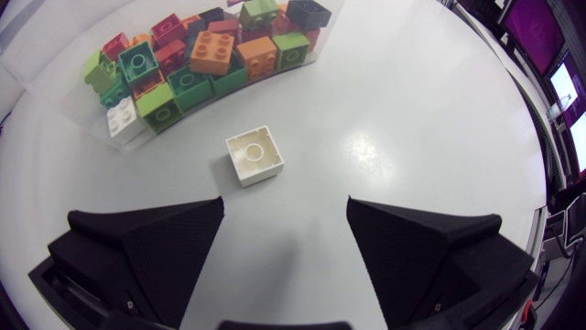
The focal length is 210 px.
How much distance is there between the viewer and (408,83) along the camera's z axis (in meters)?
0.22

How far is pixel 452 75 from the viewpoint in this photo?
246 mm

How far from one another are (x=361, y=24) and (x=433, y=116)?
0.18 m

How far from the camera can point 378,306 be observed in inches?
4.63

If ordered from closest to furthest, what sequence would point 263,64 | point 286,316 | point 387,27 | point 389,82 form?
1. point 286,316
2. point 263,64
3. point 389,82
4. point 387,27

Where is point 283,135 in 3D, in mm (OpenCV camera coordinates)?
(-1, -12, 172)

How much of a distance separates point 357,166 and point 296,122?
6.4cm

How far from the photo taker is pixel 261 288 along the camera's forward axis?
0.400 ft

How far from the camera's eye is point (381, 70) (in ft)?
0.72

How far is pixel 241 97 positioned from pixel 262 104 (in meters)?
0.02

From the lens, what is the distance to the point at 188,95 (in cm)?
15.0

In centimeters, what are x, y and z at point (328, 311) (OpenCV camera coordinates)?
(3.2, 11.9, 11.7)

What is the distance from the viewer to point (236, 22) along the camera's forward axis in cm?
11.5

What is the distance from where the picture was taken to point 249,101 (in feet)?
0.60

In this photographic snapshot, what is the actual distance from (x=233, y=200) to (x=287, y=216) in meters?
0.04

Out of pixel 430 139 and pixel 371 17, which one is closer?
pixel 430 139

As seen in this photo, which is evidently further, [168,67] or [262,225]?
[262,225]

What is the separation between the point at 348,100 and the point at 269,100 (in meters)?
0.08

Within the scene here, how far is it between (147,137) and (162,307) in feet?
0.49

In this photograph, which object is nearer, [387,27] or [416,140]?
[416,140]

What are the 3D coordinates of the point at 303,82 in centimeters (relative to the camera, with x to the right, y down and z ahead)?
(1.9, -6.6, 19.7)

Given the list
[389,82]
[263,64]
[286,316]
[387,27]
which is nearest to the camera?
[286,316]

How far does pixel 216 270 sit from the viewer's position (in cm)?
12.4
